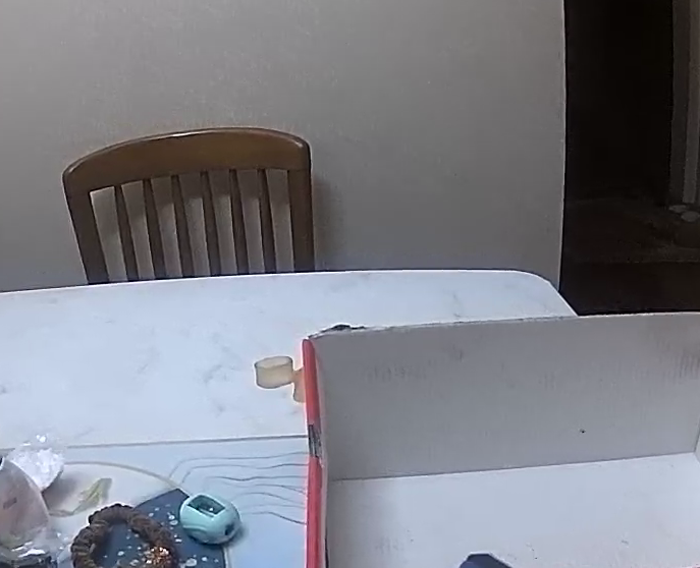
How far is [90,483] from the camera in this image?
1.632 ft

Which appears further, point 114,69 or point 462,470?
point 114,69

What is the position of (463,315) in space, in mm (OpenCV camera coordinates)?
(107, 28, 712)

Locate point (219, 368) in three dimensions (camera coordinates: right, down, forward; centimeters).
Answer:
(-11.0, 7.2, 63.5)

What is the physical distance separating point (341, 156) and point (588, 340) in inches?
41.23

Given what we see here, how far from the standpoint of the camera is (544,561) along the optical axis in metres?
0.416

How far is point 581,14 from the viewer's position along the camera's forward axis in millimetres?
2902

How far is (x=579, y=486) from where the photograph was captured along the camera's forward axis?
0.477 meters

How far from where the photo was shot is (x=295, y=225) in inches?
54.80

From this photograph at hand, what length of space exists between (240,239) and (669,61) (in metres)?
2.420

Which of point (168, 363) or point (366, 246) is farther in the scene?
point (366, 246)

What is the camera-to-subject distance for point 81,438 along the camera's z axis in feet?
1.798

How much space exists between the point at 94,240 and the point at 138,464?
0.924m

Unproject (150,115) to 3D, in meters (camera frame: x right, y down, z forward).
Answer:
(-0.369, -0.327, 1.387)

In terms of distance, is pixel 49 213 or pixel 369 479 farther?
pixel 49 213

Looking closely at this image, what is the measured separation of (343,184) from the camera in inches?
58.52

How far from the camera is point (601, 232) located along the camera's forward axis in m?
2.890

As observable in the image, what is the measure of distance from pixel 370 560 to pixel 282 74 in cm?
112.2

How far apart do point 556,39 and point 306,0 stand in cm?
48.7

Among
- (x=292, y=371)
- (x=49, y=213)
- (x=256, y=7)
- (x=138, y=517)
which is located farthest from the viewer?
(x=49, y=213)

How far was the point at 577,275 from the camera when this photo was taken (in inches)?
103.33

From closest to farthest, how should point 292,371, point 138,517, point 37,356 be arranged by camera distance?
point 138,517
point 292,371
point 37,356

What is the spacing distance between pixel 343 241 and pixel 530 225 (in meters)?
0.392
